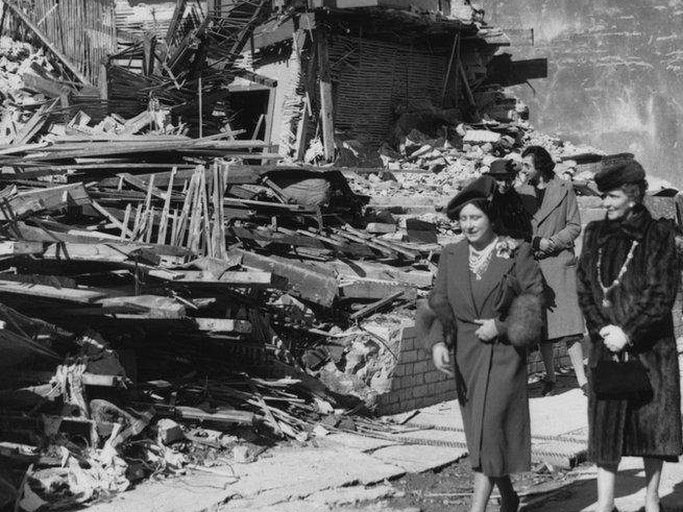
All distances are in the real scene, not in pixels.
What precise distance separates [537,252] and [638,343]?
11.7 feet

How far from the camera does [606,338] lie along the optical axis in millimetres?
6179

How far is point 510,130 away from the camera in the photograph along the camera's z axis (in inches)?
773

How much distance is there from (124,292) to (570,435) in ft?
10.9

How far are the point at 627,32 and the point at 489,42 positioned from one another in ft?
7.62

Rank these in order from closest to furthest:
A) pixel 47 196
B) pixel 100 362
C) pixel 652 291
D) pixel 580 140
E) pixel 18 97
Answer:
pixel 652 291
pixel 100 362
pixel 47 196
pixel 18 97
pixel 580 140

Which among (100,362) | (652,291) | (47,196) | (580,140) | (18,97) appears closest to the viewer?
(652,291)

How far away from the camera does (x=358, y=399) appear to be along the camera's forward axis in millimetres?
9112

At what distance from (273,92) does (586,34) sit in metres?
6.00

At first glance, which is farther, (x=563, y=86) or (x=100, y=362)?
(x=563, y=86)

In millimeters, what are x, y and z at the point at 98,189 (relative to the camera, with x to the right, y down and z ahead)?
(-2073, -570, 10555)

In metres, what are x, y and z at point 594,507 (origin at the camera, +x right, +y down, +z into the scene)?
(1.44, 1.43, 6.89)

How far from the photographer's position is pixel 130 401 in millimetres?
7757

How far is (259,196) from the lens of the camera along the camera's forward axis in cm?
1134

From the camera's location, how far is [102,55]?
18.3 meters

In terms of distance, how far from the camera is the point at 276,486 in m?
7.09

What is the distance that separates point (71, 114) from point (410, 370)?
839 cm

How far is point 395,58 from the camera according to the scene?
18.9 m

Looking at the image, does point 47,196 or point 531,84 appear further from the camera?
point 531,84

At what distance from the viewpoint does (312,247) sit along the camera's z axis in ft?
35.6

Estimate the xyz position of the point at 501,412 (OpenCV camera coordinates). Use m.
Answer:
(0.80, 0.79, 6.13)

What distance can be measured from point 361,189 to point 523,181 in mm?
5970

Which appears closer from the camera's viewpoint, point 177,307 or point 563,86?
point 177,307
